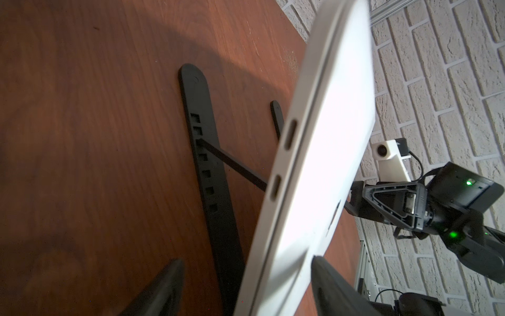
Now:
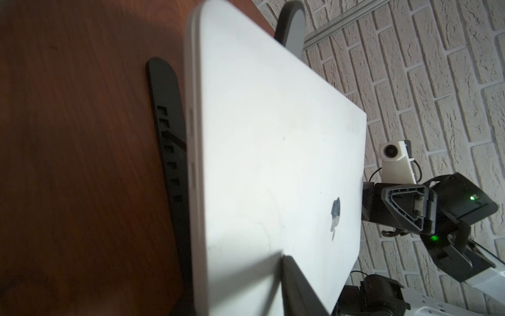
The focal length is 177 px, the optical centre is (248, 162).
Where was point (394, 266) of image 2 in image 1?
[433, 287]
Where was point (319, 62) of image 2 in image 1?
hidden
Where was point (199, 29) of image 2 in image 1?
moved
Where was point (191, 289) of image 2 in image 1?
on the gripper
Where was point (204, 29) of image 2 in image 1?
moved
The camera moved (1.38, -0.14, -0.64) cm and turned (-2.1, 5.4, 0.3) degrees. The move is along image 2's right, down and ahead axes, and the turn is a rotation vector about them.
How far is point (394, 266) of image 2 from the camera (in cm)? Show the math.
Same point in image 1: (433, 287)
Lens distortion: small, but non-square pixels can throw off triangulation
Estimated depth ≈ 65.1 cm
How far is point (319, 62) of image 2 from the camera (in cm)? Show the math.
Same point in image 1: hidden, so can't triangulate
Estimated depth ≈ 70.3 cm
